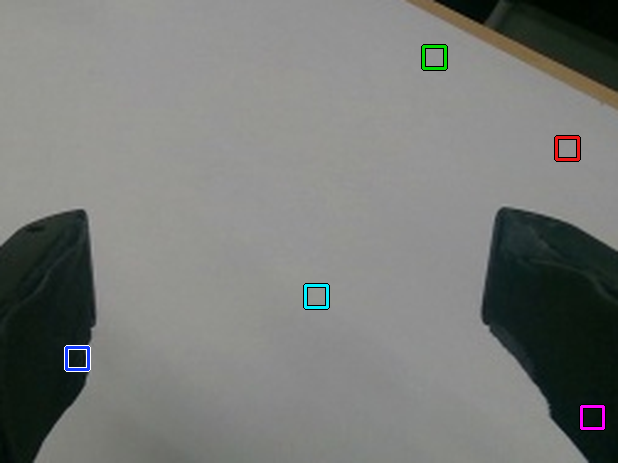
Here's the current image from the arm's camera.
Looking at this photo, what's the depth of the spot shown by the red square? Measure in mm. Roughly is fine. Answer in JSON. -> {"result_mm": 322}
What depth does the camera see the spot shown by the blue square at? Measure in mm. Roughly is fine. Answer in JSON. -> {"result_mm": 81}
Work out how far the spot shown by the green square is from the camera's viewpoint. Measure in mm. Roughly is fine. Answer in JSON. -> {"result_mm": 356}
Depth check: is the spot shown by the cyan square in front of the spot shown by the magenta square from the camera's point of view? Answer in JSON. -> {"result": false}
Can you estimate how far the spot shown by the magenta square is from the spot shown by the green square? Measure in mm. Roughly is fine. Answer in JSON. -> {"result_mm": 314}
